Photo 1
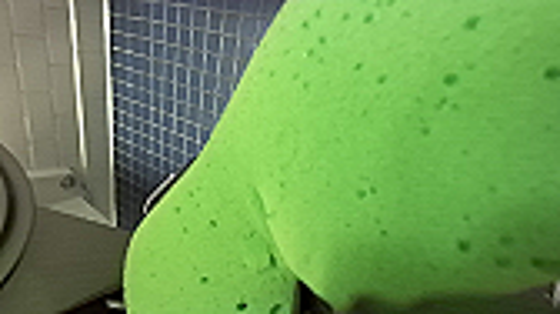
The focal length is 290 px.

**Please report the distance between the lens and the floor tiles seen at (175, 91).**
Estimated at 870 mm.

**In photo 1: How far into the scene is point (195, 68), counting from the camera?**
Roughly 810 mm.

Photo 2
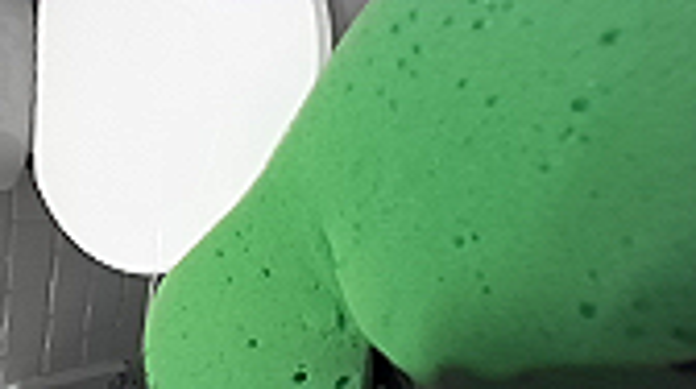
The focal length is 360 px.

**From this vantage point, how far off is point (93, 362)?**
Looks like 927 mm.

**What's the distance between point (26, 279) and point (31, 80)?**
Looks like 477 mm.

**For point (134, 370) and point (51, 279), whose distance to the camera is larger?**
Probably point (134, 370).

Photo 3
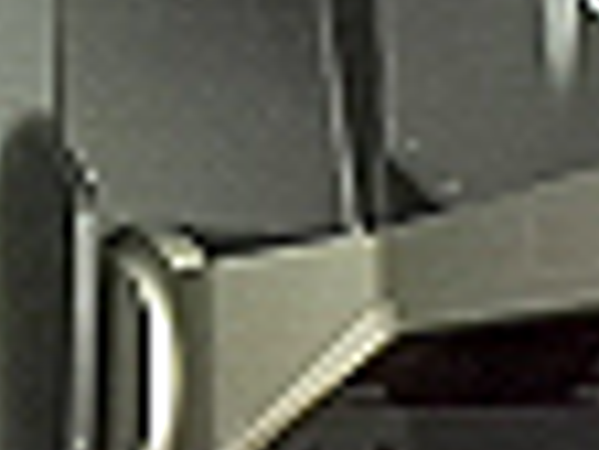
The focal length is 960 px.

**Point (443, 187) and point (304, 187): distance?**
Estimated: 76 mm.

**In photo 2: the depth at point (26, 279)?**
Looks like 772 mm.

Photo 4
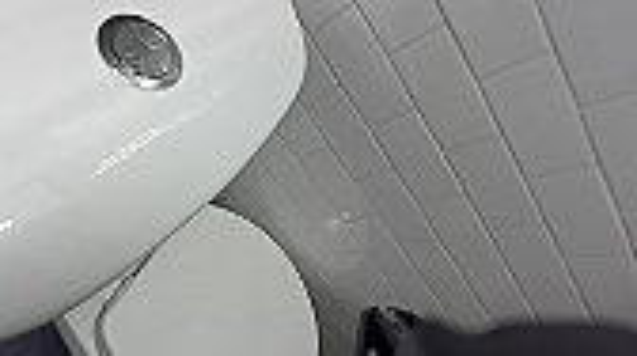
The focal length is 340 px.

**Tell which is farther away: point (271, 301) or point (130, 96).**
Point (271, 301) is deeper.

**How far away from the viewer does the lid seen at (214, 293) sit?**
That's 628 mm.

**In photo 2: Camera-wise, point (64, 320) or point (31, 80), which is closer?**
Point (31, 80) is closer to the camera.

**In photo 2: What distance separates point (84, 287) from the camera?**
It's about 867 mm away.

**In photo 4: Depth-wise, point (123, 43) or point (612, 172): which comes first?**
Point (123, 43) is closer.

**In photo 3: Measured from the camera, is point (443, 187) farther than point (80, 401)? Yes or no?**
Yes.

